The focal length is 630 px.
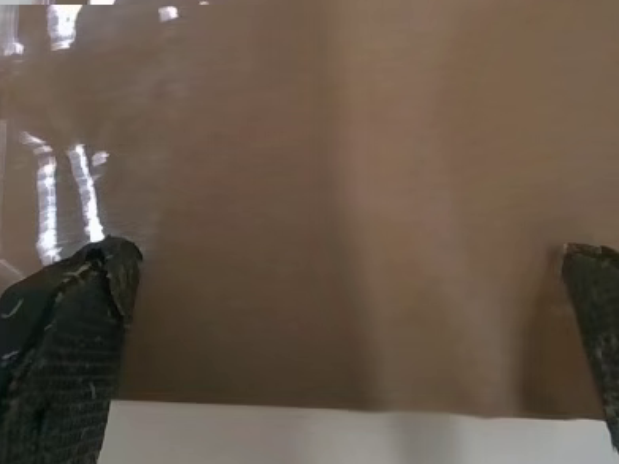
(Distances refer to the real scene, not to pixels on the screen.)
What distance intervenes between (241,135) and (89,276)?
0.035 metres

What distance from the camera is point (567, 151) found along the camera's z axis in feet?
0.346

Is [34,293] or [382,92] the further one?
[382,92]

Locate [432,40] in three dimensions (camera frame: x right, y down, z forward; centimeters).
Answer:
(2.1, -3.3, 10.7)

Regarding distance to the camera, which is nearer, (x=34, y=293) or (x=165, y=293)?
(x=34, y=293)

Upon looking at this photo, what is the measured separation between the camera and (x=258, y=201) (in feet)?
0.335

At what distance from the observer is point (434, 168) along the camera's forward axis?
0.340ft

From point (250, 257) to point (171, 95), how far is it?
3.0 cm

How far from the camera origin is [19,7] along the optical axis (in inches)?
4.20

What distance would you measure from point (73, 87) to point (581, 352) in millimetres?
94

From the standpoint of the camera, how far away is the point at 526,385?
10.0 centimetres

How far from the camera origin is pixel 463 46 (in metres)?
0.107

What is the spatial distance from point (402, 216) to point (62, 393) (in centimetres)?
5.7

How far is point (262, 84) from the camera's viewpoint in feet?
0.344

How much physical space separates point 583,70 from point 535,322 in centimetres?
4.4

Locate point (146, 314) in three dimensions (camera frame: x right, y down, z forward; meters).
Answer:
(-0.026, 0.013, 0.099)

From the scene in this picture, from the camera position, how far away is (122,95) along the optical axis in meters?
0.103

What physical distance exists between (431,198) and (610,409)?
4.0cm

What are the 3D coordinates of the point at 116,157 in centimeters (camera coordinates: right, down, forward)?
(-3.2, -1.2, 10.2)

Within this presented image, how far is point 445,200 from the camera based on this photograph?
0.103 m
